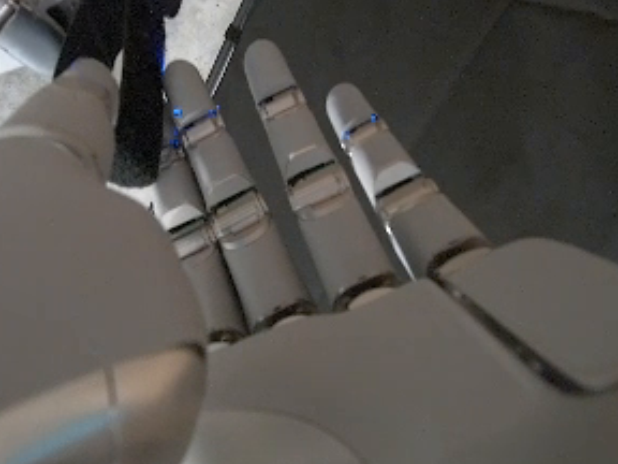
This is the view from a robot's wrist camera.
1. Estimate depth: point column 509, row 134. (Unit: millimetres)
517 mm
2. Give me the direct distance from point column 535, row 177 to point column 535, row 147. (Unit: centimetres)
2.7 cm
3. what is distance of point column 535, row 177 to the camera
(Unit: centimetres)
50.0 cm
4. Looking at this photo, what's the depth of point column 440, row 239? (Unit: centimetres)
11.6 cm
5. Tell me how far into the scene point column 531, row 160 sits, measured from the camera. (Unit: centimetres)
50.3 cm
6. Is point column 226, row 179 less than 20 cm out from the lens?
yes
